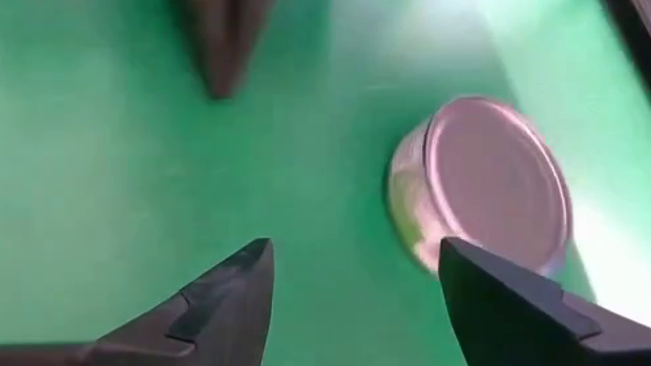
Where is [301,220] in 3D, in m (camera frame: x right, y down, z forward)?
(-0.010, 0.016, 0.183)

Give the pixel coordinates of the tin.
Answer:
[492,195]

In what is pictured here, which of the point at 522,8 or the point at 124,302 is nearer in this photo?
the point at 124,302

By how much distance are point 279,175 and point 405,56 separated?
0.117 m

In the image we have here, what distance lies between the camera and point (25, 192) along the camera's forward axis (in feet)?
0.455

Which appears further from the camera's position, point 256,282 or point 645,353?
point 256,282

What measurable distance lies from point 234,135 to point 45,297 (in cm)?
9.0

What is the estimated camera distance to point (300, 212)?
0.184 metres

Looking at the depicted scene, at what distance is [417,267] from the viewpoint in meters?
0.203

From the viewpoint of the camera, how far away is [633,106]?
366 millimetres

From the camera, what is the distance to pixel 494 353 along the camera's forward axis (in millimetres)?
80

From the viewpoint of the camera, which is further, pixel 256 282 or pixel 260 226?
pixel 260 226

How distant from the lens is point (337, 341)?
17.2cm

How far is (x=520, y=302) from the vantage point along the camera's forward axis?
0.071 m

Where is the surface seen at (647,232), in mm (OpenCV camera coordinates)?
(237, 36, 310)

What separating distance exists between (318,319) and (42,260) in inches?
3.94

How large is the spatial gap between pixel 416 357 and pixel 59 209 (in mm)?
153

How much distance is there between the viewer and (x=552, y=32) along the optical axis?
13.46 inches
